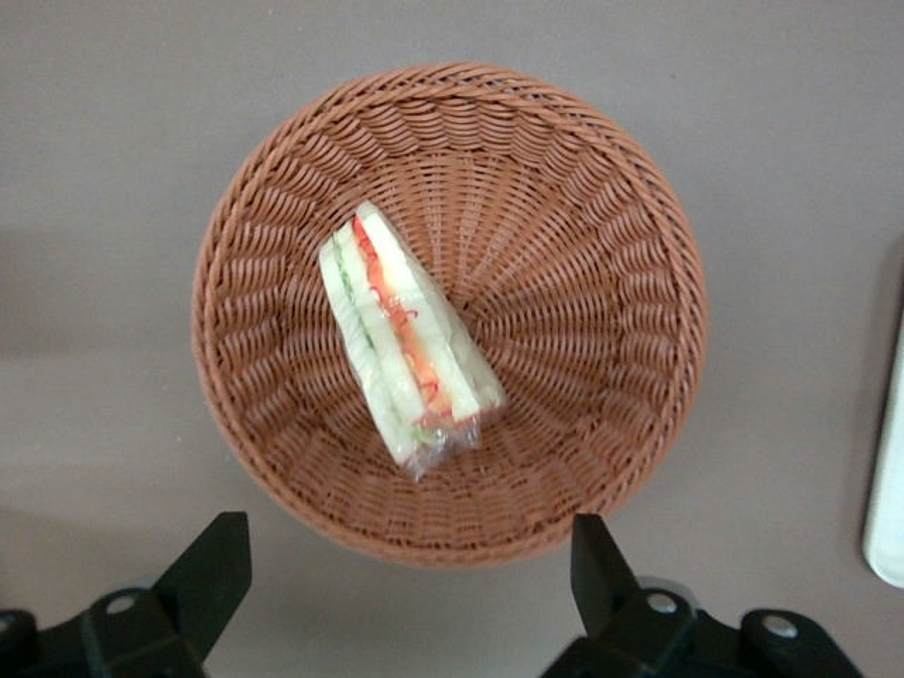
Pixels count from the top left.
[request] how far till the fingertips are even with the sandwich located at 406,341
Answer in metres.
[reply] roughly 0.107 metres
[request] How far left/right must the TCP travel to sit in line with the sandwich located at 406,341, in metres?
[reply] left 0.011 metres
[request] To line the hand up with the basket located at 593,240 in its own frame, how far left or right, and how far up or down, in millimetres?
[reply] right 99 millimetres, then up 87 millimetres
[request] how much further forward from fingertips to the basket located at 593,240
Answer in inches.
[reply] roughly 7.6 inches
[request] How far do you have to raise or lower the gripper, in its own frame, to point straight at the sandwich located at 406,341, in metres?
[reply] up 0.038 metres
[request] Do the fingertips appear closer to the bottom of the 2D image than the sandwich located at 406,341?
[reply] yes
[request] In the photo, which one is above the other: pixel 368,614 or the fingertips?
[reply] the fingertips
